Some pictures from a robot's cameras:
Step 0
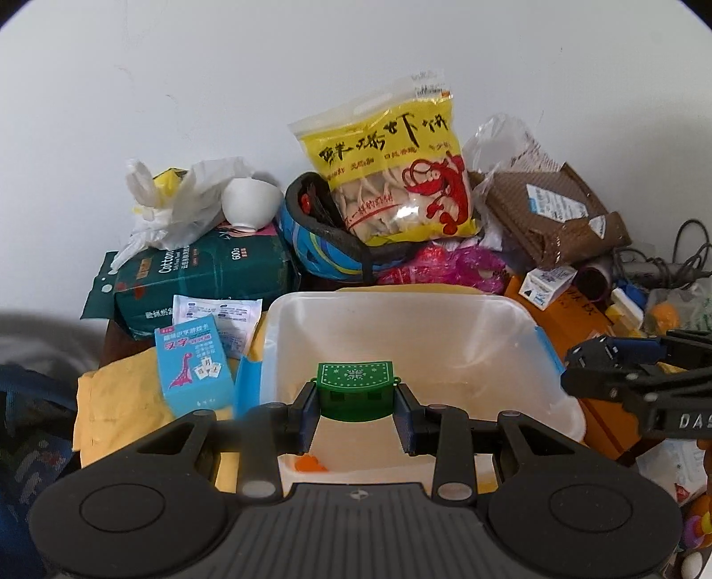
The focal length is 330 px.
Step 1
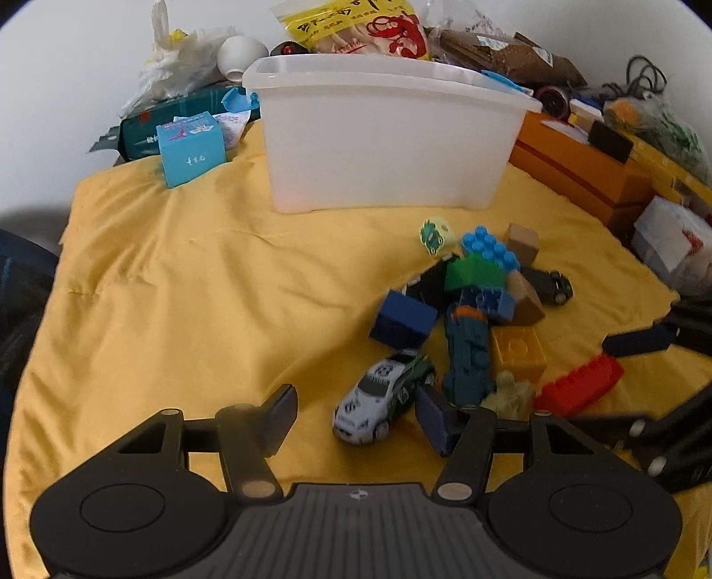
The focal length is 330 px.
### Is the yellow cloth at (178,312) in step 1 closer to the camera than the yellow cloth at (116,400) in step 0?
yes

